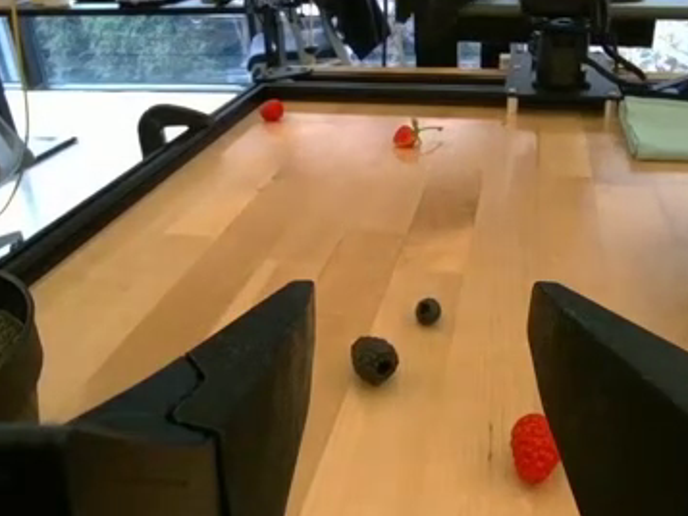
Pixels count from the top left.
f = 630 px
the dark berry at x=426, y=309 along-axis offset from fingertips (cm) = 24.9
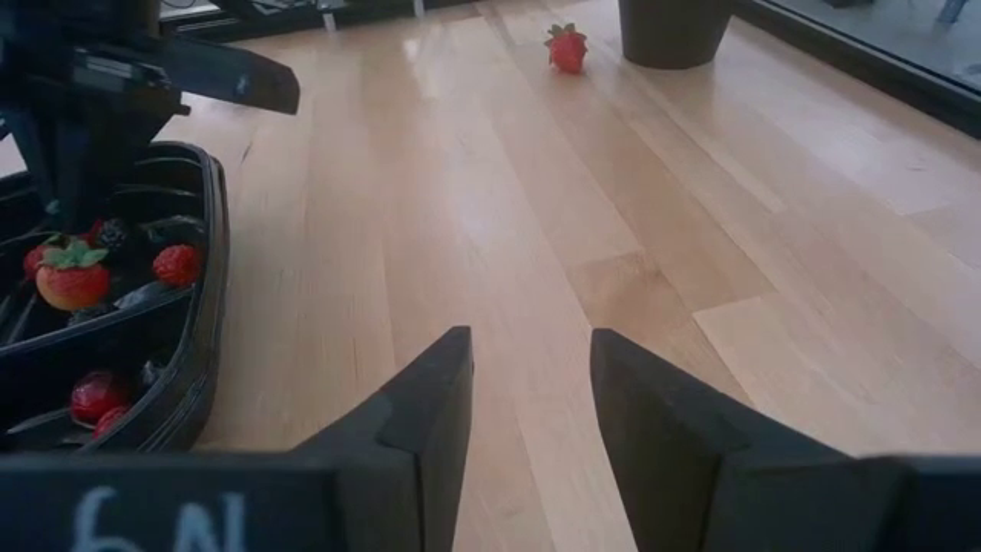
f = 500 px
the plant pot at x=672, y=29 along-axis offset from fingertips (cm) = 34.9
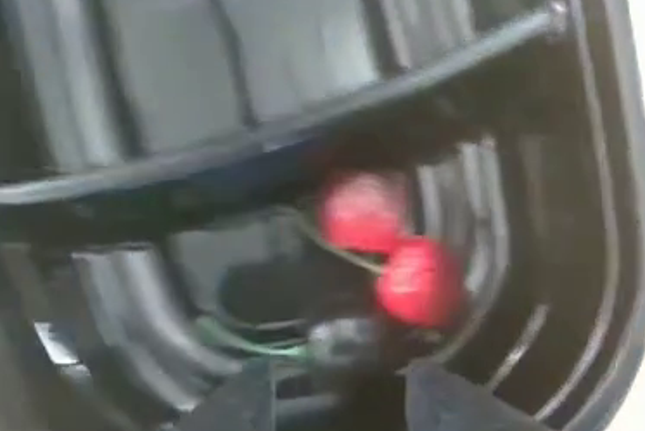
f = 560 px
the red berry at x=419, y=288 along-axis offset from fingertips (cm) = 2.8
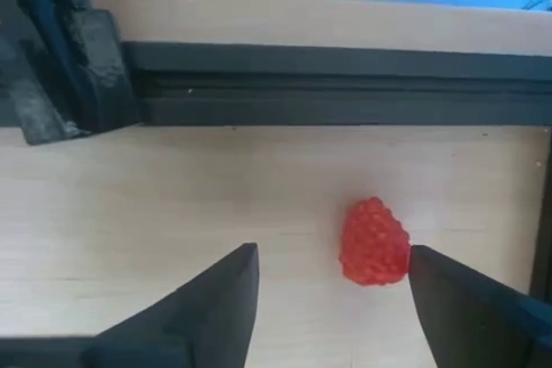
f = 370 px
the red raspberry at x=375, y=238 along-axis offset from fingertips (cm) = 1.0
